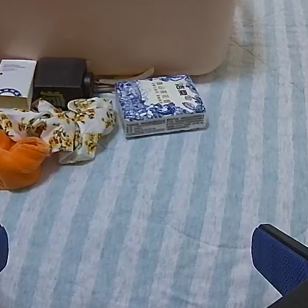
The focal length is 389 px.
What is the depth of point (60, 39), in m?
0.30
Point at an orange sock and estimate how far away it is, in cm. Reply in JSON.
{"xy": [5, 161], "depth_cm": 25.3}
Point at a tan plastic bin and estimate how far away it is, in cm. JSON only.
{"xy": [80, 7], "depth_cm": 27.6}
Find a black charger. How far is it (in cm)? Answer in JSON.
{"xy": [60, 80], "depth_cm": 29.9}
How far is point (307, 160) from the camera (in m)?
0.28
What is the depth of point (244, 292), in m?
0.22
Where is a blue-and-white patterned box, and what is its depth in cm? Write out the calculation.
Location: (161, 101)
Edge pixels: (117, 111), (202, 101)
Size in pixels = sqrt((202 - 117)^2 + (111 - 101)^2) = 86 px
Physical size: about 6.5 cm
Depth = focal length * physical size / size in pixels = 389 * 6.5 / 86 = 29.4 cm
